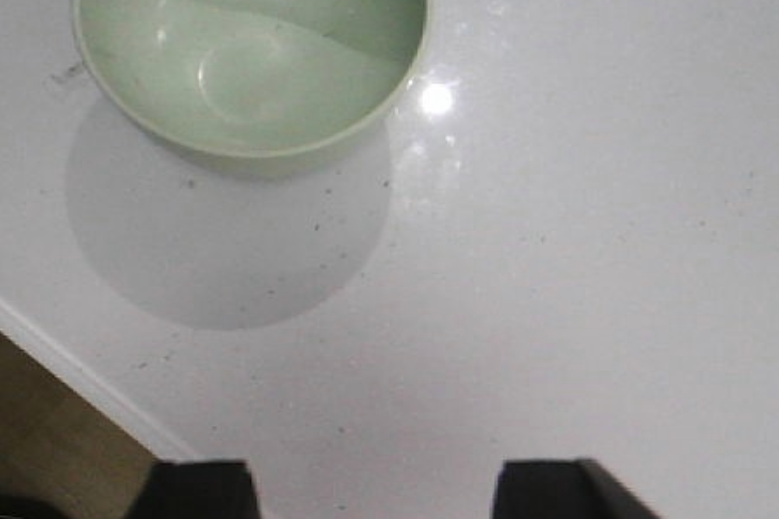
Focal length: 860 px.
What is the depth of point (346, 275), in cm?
35.3
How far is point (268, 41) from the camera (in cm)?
38.2
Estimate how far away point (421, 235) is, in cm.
36.1
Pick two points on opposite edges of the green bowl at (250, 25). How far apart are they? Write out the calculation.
True size ≈ 12.7 cm
Edge pixels: (75, 33), (423, 33)
Size in pixels = 423 − 75 = 348 px
